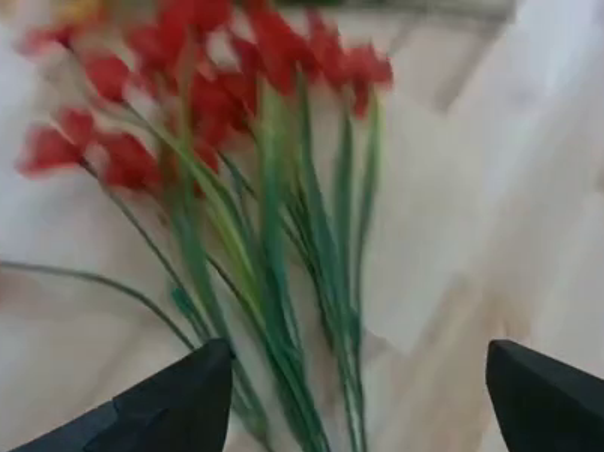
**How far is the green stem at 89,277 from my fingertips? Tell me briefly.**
Around 5 in, I'd say.

